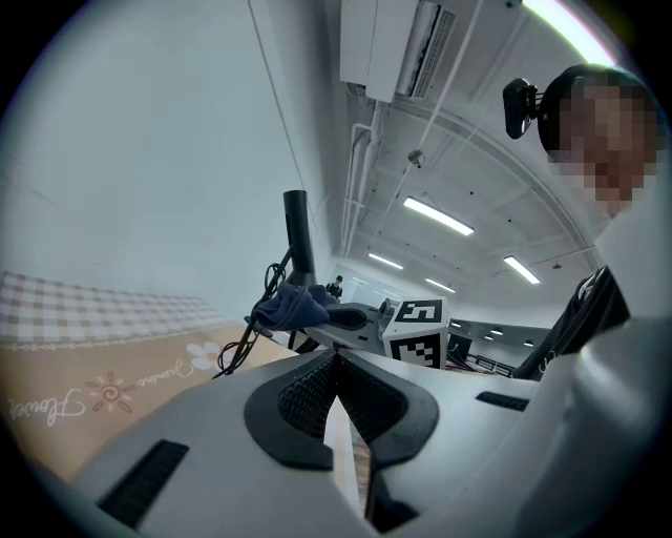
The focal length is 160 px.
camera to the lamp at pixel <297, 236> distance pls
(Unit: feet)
Roughly 0.9 feet
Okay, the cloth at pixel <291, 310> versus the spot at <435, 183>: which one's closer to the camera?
The cloth at pixel <291, 310>
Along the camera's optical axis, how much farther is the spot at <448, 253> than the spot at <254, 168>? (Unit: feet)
Roughly 10.2 feet
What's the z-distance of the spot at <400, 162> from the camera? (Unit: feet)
Roughly 7.6 feet
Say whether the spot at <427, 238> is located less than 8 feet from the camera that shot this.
Nope
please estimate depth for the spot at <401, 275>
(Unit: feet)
Roughly 17.5 feet
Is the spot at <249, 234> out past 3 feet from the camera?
Yep
